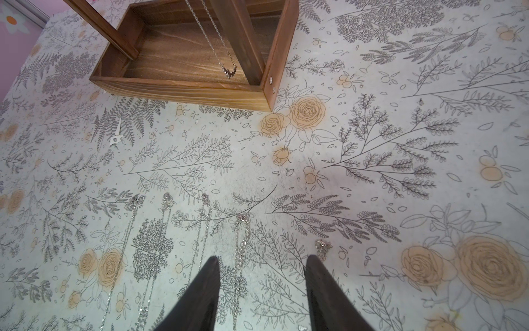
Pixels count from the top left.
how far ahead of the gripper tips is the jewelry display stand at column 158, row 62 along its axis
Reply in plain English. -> Along the gripper's pointing direction, the jewelry display stand at column 158, row 62 lies ahead of the fingertips by 267mm.
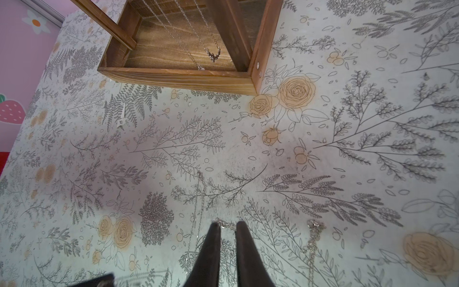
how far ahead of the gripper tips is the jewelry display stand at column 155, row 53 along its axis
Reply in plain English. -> Along the gripper's pointing direction, the jewelry display stand at column 155, row 53 lies ahead of the fingertips by 254mm.
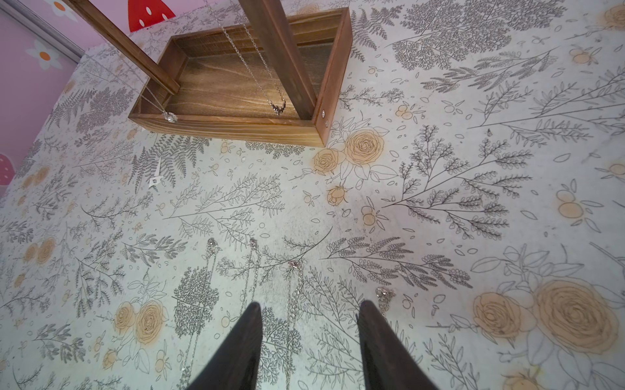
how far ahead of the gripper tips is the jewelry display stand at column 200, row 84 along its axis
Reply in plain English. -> Along the gripper's pointing direction, the jewelry display stand at column 200, row 84 lies ahead of the fingertips by 302mm.
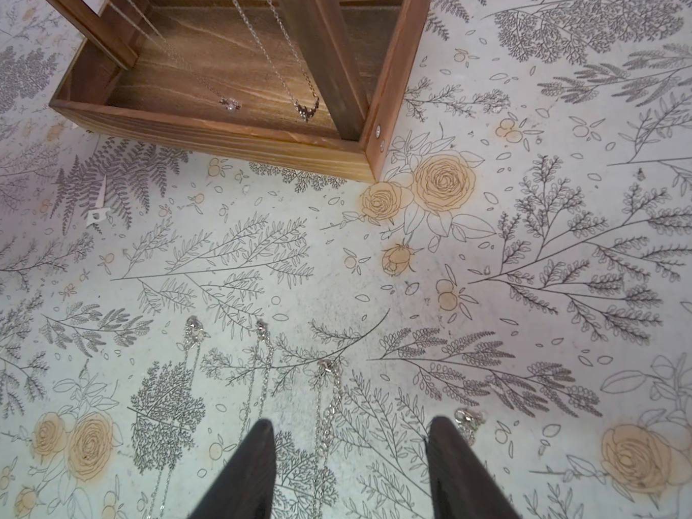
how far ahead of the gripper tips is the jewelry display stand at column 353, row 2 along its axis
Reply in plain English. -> Along the gripper's pointing direction, the jewelry display stand at column 353, row 2 lies ahead of the fingertips by 253mm.
